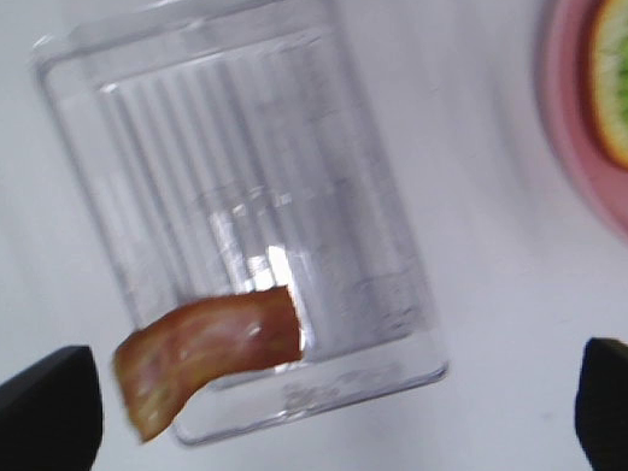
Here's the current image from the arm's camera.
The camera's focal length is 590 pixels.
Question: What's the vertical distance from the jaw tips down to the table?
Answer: 0.198 m

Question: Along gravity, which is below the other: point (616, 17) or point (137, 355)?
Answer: point (616, 17)

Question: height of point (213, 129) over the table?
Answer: 0.000 m

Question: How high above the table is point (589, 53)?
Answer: 0.025 m

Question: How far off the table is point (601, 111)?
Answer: 0.028 m

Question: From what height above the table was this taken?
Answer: 0.315 m

